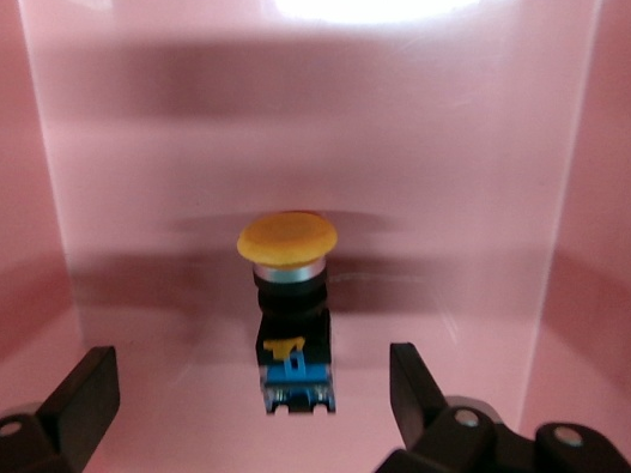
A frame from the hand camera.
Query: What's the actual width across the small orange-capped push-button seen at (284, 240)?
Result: About 3.9 cm, judging by the image.
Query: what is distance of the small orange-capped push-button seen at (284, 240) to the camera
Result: The small orange-capped push-button seen at (284, 240) sits about 18.4 cm away.
